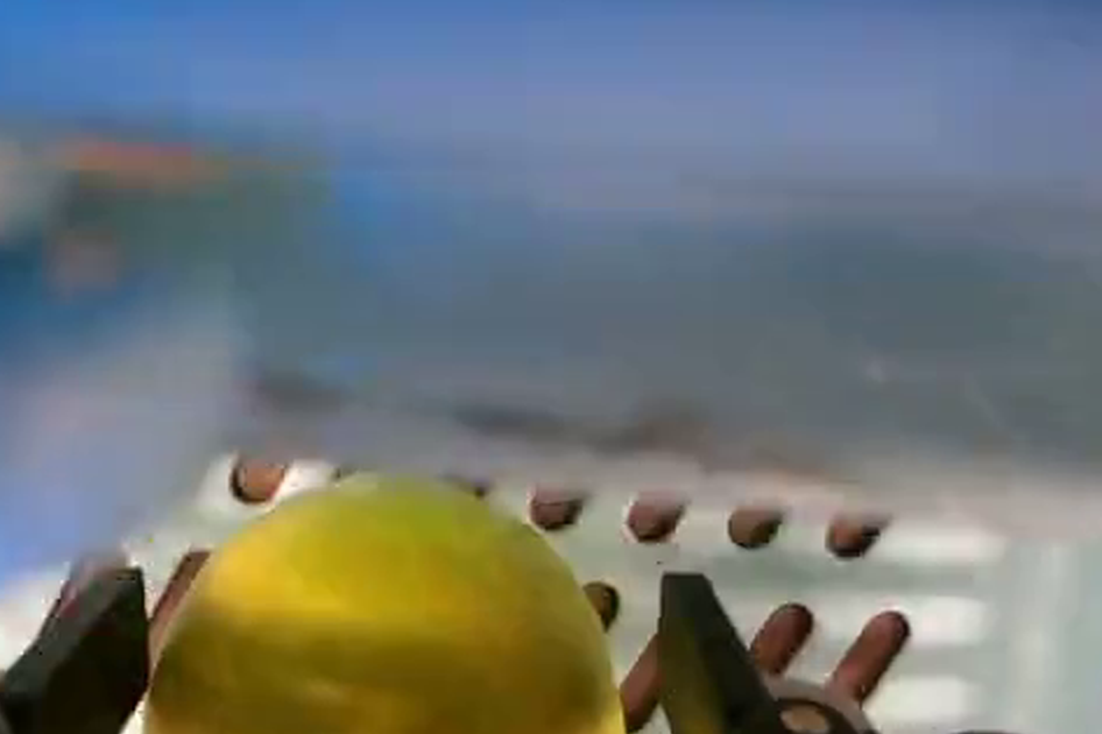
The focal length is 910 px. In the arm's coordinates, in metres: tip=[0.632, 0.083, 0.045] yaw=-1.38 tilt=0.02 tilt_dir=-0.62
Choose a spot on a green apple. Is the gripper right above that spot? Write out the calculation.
Green apple: pixel (380, 669)
Going straight down, the gripper lands at: (408, 587)
Gap right in the image: about -0.002 m
Gap up in the image: about 0.002 m
Image right, in the arm's axes = (cos(yaw), sin(yaw)) = (cos(-1.38), sin(-1.38)) = (0.190, -0.982)
Image up, in the arm's axes = (-sin(yaw), cos(yaw)) = (0.982, 0.190)
Move = gap right * image right + gap up * image up = -0.002 * (0.190, -0.982) + 0.002 * (0.982, 0.190) = (0.002, 0.002) m
Goal = tip + move = (0.632, 0.083) + (0.002, 0.002) = (0.634, 0.085) m
Length of the move = sqrt(0.002^2 + 0.002^2) = 0.003 m
Lined up (within 0.02 m)? 0.003 < 0.02, so yes
